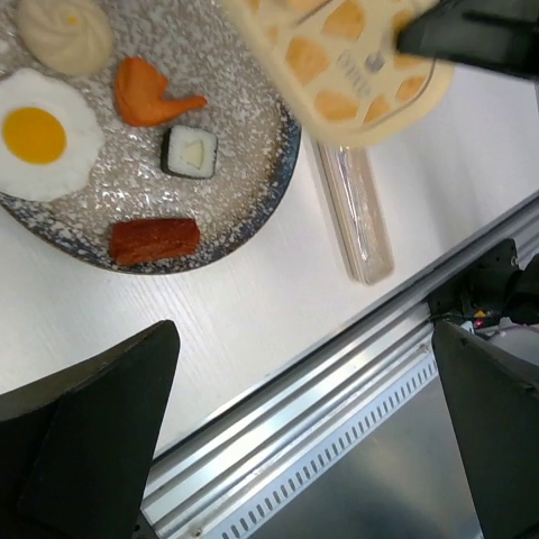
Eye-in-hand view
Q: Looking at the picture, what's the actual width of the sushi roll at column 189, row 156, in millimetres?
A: I'd estimate 43 mm.
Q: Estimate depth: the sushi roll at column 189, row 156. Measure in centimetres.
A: The sushi roll at column 189, row 156 sits about 36 cm away.
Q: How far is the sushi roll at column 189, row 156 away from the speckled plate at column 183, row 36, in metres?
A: Around 0.11 m, point to point.
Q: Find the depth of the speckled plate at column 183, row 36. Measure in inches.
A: 15 in or so.
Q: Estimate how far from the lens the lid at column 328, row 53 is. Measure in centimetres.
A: About 25 cm from the camera.
